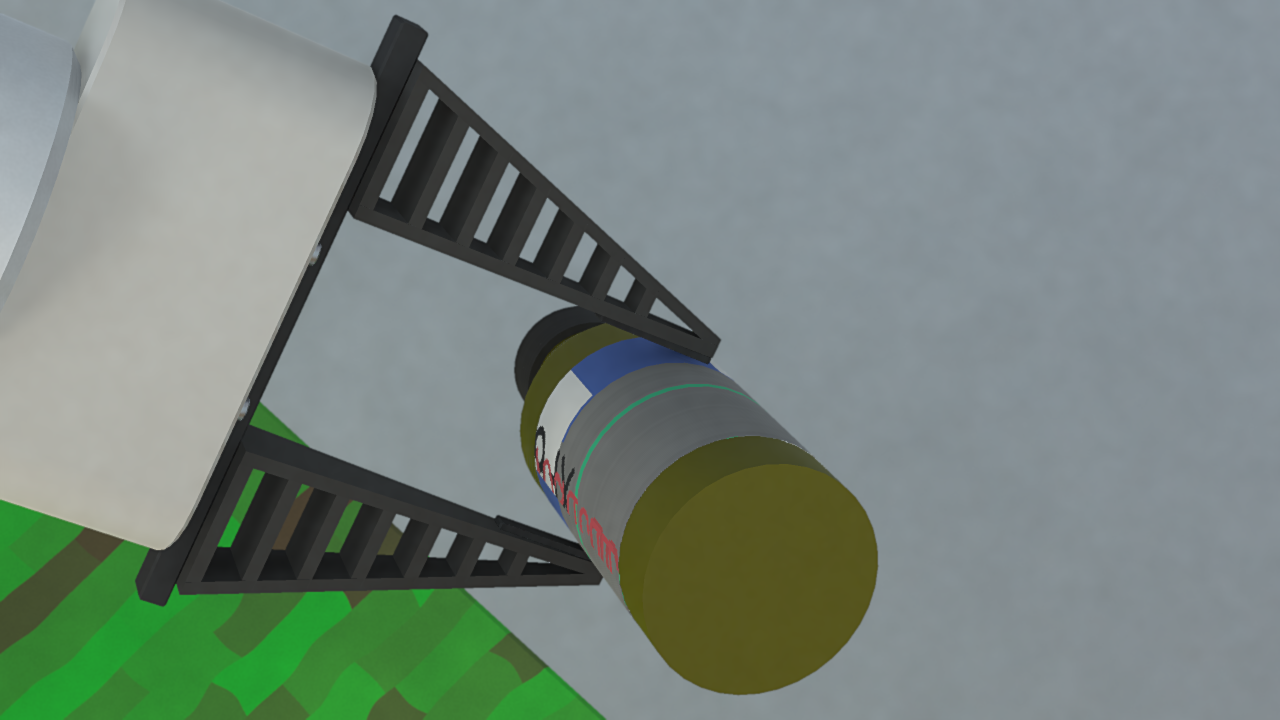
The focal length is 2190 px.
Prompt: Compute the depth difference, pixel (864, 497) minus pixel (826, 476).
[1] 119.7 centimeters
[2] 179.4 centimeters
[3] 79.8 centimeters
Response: 1

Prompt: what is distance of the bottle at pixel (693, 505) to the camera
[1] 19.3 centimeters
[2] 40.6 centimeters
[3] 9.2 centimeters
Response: 2

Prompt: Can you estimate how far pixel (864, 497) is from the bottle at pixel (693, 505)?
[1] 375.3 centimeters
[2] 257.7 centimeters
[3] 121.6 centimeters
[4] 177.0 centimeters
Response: 3

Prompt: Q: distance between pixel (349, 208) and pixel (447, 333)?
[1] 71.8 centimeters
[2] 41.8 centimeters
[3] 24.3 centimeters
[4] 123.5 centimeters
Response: 4

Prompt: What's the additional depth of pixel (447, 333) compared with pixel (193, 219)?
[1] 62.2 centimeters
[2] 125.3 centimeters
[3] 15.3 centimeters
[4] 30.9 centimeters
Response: 2

